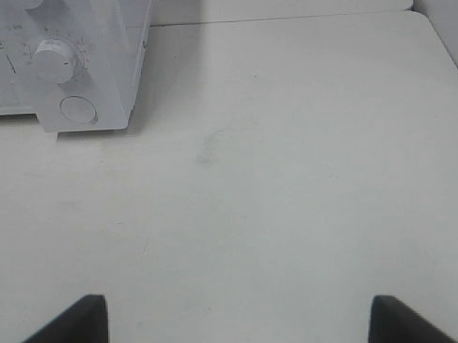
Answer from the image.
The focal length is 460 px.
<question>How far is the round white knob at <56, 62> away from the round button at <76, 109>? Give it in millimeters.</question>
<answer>It comes to 69 mm.</answer>
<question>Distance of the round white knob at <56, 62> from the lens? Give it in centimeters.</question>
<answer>I'd estimate 43.2 cm.</answer>
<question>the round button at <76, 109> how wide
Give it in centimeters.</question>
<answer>Approximately 3.6 cm.</answer>
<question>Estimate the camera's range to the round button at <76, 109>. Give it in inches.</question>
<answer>19.4 in or so.</answer>
